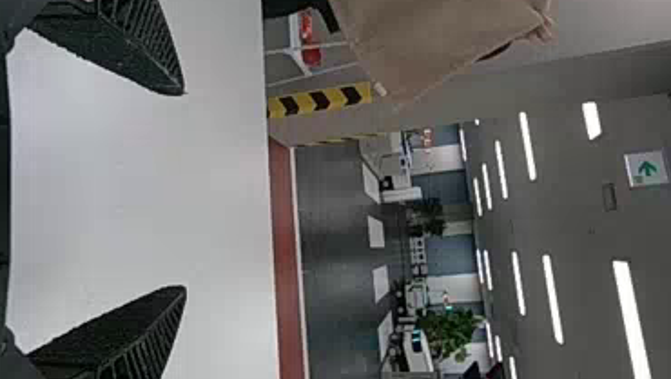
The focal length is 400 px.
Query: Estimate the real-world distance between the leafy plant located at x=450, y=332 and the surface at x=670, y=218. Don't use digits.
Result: six hundred eighty-one centimetres
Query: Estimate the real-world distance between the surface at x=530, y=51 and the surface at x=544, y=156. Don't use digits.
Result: three hundred ninety-eight centimetres
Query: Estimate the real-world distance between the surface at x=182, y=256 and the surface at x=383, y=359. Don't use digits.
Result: six hundred eighty-three centimetres
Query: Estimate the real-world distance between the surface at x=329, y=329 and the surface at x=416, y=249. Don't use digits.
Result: eight hundred fifty-five centimetres
